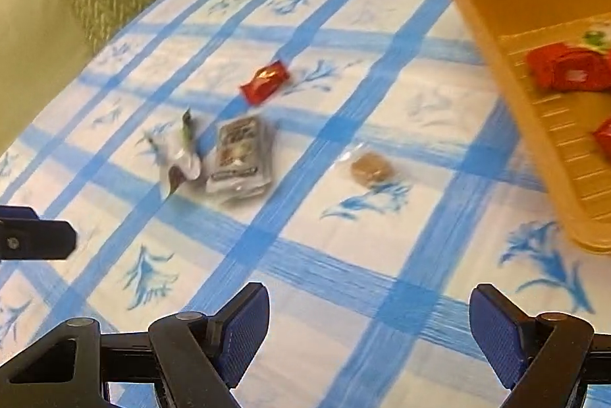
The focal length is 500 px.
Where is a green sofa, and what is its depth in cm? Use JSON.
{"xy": [9, 49], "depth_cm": 112.4}
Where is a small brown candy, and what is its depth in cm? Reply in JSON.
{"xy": [371, 169], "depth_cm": 32.4}
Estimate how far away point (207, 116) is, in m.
0.437
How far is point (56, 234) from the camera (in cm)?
20.3
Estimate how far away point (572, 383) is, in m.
0.068
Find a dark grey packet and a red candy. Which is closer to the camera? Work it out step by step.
Dark grey packet: at (241, 155), depth ≈ 35.1 cm
Red candy: at (266, 82), depth ≈ 42.4 cm
Depths: 35.1 < 42.4
Closer to the camera: dark grey packet
